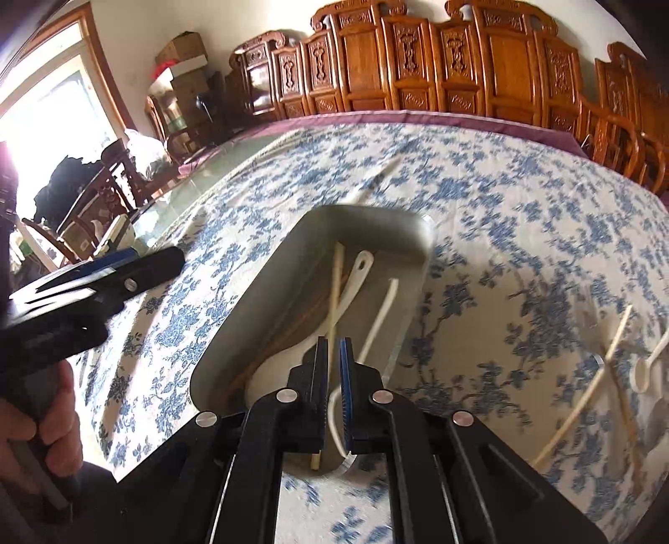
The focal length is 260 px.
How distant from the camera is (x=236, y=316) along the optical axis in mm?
183

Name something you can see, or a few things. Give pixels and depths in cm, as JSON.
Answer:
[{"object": "metal tray", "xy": [418, 234], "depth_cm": 20.8}, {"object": "thin white curved utensil", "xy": [383, 314], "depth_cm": 20.4}, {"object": "bamboo chopstick", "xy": [335, 293], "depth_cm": 23.2}]

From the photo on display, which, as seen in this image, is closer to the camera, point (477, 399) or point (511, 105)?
point (477, 399)

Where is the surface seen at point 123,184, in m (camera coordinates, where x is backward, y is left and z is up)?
(-1.038, 1.211, 0.568)

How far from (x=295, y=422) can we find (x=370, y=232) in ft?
0.644

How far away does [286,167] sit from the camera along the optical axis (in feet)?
1.534

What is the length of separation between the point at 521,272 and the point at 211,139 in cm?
180.7

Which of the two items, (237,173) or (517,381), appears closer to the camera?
(517,381)

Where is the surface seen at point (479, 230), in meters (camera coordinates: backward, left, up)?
(-0.245, -0.160, 0.057)

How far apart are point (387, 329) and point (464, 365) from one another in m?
0.068

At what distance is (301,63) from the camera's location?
1037 mm

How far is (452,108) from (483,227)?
1.000 meters

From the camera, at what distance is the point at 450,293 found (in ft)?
0.679

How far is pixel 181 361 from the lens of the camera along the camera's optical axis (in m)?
0.227

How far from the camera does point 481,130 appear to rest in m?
0.680

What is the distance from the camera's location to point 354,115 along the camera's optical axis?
1.010m

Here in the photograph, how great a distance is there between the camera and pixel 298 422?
0.071 metres

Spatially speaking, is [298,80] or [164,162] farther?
[164,162]
